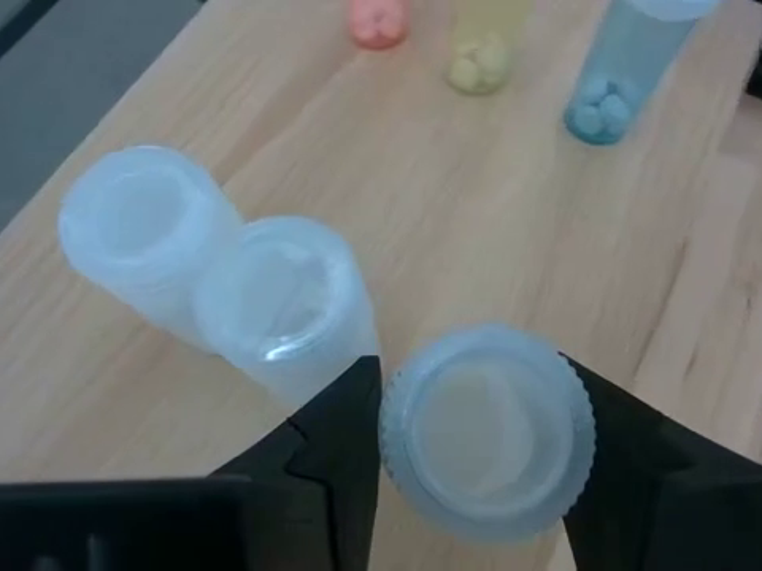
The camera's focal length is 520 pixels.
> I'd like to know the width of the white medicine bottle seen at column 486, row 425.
Around 3.0 cm
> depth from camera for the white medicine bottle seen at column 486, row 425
Around 7.3 cm
